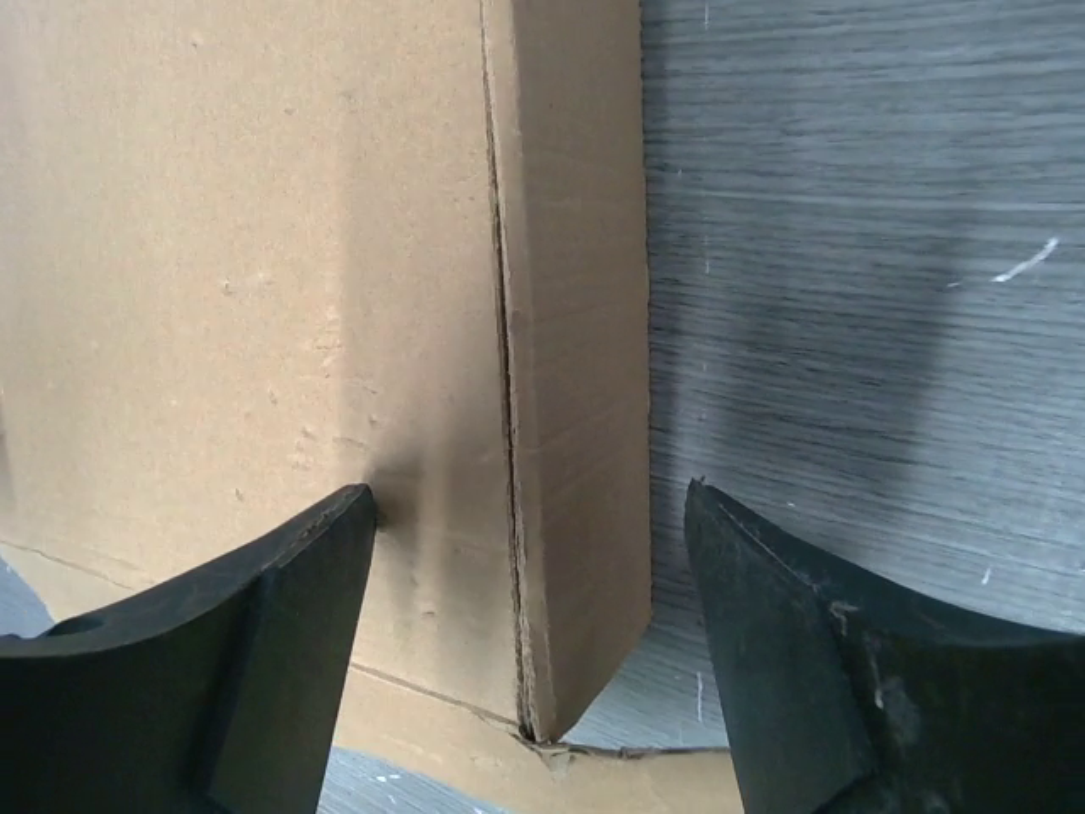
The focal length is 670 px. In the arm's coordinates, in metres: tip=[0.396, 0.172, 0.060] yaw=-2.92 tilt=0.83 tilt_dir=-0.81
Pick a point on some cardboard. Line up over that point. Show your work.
Cardboard: at (322, 246)
Going straight down, the gripper lands at: (523, 494)
Error right in the picture ≈ -0.039 m
Error up in the picture ≈ 0.055 m
Picture right, in the arm's axes = (cos(yaw), sin(yaw)) = (cos(-2.92), sin(-2.92)) = (-0.976, -0.220)
Picture up, in the arm's axes = (-sin(yaw), cos(yaw)) = (0.220, -0.976)
Move = error right * picture right + error up * picture up = -0.039 * (-0.976, -0.220) + 0.055 * (0.220, -0.976) = (0.050, -0.045) m
New position = tip + move = (0.396, 0.172) + (0.050, -0.045) = (0.446, 0.127) m
Length of the move = sqrt(0.050^2 + (-0.045)^2) = 0.067 m
Lined up to begin with (within 0.02 m)? 0.067 >= 0.02, so no
